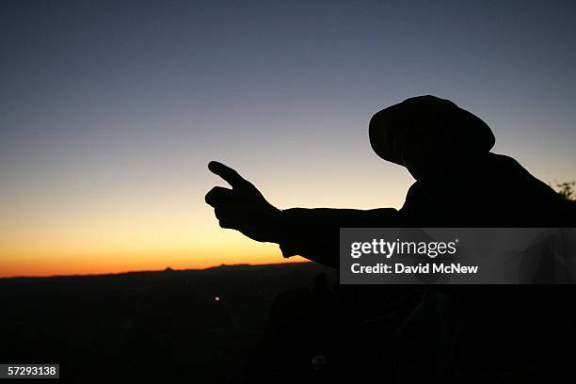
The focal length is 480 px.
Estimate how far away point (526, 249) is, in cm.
91.2
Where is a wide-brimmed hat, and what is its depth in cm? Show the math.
Pixel: (427, 128)
Endpoints: (369, 128), (489, 128)
Size in the image = 489 - 369 = 120 px
True size ≈ 32.0 cm
Depth = focal length * true size / size in the image = 480 * 32.0 / 120 = 128.0 cm
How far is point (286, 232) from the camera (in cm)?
86.6
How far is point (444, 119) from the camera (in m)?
1.240
